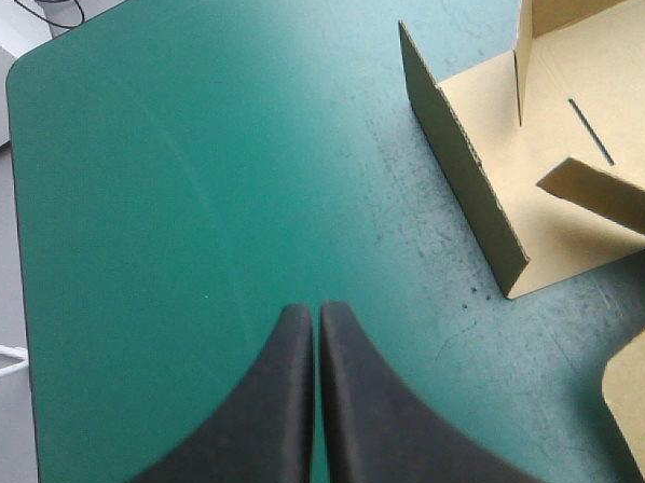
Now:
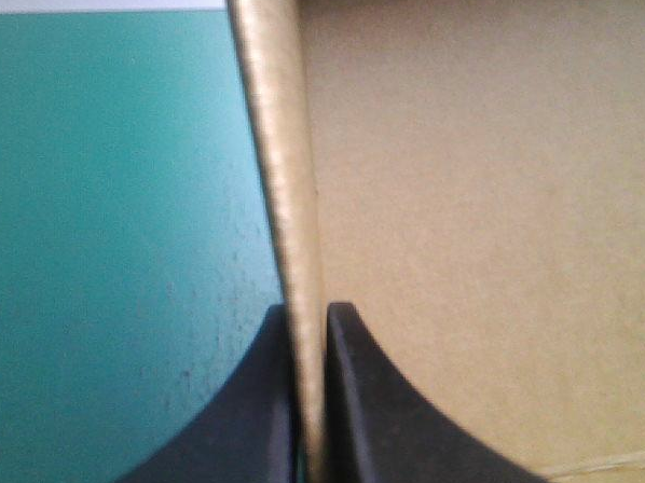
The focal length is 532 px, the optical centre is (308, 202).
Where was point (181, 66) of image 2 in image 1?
out of view
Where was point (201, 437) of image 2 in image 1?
on the gripper
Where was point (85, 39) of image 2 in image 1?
out of view
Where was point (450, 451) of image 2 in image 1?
on the gripper
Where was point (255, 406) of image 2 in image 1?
on the gripper
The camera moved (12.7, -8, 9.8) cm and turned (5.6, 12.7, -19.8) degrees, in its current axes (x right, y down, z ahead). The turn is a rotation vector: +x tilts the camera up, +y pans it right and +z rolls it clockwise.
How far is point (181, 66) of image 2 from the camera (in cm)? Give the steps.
In image 1: out of view, so can't triangulate
Estimated depth ≈ 44.1 cm
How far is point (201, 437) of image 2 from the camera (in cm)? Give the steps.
In image 1: it moves with the camera, so can't triangulate
Estimated depth ≈ 7.0 cm
